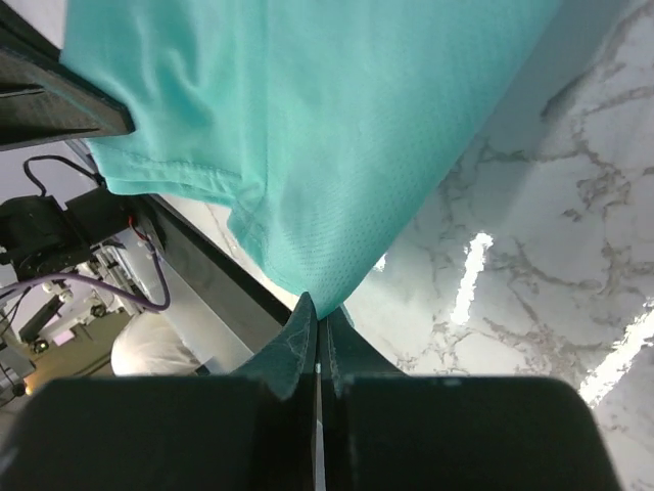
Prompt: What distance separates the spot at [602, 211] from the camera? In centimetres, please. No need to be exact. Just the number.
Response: 9

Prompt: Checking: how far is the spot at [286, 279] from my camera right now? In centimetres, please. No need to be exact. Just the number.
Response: 19

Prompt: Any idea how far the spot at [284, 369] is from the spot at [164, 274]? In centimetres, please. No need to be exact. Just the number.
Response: 58

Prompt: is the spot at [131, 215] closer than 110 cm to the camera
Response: Yep

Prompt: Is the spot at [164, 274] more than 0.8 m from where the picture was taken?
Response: Nope

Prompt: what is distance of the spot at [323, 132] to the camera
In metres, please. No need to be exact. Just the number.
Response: 0.14

